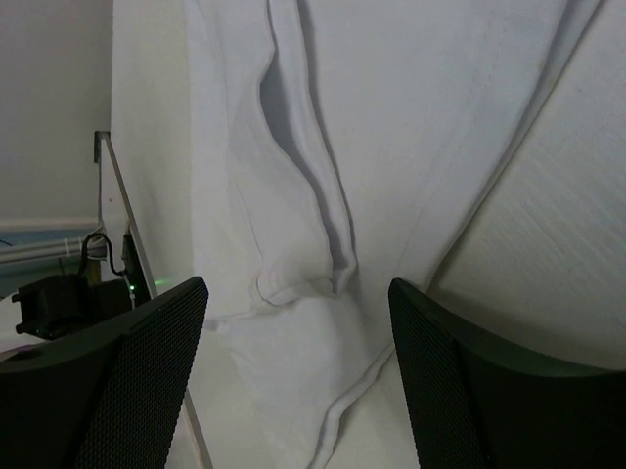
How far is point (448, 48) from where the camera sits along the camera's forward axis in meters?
0.12

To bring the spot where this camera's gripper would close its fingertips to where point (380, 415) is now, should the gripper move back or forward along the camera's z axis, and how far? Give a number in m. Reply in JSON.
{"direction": "forward", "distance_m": 0.027}

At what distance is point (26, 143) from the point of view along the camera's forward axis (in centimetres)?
67.5

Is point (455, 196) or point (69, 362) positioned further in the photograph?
point (455, 196)

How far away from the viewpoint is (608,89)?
8.9 centimetres

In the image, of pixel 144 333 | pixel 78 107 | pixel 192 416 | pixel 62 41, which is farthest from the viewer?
pixel 78 107

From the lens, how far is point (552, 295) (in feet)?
0.35

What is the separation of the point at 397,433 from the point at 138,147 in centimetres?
46.7

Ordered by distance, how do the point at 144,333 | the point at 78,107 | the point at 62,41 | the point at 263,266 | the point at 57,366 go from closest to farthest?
1. the point at 57,366
2. the point at 144,333
3. the point at 263,266
4. the point at 62,41
5. the point at 78,107

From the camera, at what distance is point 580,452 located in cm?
4.8

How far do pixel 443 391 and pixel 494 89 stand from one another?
3.36 inches

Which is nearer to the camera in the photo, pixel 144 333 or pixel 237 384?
pixel 144 333

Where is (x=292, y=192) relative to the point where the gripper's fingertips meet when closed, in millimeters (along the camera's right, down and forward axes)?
(-4, -41, 52)

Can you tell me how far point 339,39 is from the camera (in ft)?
0.53

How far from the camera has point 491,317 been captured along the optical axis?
0.12 meters

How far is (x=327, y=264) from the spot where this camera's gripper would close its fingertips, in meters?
0.04

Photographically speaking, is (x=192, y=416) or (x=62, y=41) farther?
(x=62, y=41)

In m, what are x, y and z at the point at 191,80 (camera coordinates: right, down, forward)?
(-0.094, -0.124, 0.295)

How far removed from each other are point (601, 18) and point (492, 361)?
0.08 metres

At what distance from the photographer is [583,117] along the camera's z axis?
3.70 inches

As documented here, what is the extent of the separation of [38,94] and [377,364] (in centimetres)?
71.1

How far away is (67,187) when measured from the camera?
798 mm

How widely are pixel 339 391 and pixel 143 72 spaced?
397 millimetres

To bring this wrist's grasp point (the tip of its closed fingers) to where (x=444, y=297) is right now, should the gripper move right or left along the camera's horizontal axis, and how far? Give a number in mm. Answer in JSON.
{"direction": "right", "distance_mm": 54}

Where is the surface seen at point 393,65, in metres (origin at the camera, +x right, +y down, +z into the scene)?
(0.029, -0.064, 0.139)

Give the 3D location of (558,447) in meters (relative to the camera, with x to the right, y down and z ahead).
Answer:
(0.034, 0.029, 0.052)

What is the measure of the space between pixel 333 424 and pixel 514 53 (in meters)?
0.19
